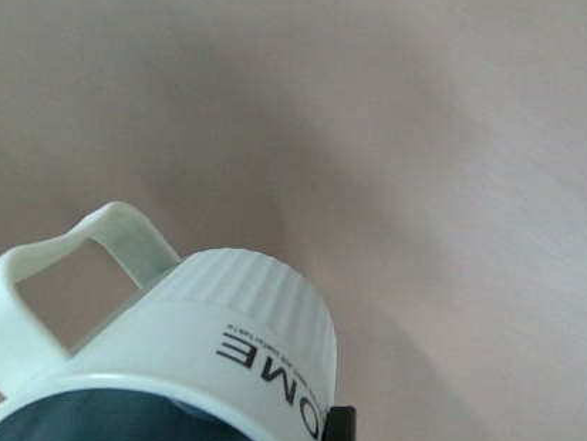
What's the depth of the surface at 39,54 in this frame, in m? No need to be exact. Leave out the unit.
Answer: 0.28
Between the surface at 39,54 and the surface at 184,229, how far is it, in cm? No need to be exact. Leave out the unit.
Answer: 11
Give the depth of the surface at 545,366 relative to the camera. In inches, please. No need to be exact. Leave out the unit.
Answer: 10
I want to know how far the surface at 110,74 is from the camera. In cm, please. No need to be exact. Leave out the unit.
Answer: 27
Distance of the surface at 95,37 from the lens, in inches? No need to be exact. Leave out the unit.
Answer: 11
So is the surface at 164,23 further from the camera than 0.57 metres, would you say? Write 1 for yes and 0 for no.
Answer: 0
